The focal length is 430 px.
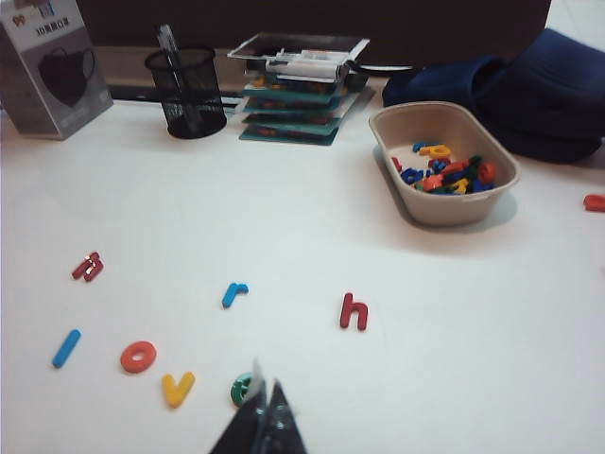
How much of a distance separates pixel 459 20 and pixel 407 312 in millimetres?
472

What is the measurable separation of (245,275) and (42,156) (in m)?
0.391

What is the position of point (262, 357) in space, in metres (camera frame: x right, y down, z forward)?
(-0.034, 0.097, 0.316)

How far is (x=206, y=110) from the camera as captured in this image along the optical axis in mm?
585

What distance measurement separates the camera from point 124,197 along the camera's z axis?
494 mm

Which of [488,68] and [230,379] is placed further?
[488,68]

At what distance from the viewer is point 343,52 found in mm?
596

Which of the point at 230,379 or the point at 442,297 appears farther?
the point at 442,297

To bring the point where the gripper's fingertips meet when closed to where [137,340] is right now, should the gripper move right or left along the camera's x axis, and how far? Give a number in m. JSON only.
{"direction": "left", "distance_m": 0.124}

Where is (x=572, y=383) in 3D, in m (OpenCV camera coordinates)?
(0.174, 0.104, 0.283)

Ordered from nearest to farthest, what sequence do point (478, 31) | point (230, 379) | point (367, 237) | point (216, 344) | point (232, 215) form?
point (230, 379), point (216, 344), point (367, 237), point (232, 215), point (478, 31)

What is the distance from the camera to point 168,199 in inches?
19.12

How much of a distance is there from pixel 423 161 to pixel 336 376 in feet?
0.951

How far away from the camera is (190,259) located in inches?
15.96

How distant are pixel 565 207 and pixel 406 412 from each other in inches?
10.81

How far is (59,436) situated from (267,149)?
0.377 m

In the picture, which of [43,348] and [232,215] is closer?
[43,348]

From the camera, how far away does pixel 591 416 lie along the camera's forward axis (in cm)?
26.5

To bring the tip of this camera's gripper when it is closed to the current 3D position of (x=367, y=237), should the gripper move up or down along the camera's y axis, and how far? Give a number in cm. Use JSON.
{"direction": "up", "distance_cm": 2.6}

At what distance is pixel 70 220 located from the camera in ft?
1.534

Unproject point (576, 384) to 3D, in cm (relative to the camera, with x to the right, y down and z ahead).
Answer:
(17.6, 10.4, 28.3)

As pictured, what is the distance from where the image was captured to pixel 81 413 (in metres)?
0.293

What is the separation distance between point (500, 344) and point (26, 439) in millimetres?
329

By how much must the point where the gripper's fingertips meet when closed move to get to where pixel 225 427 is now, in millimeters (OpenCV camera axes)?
(-45, 93, 184)

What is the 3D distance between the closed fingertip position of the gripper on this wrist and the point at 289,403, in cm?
20.9

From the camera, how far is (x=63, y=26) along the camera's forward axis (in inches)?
23.36

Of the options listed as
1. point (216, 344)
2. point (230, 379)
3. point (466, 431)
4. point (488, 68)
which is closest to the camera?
point (466, 431)
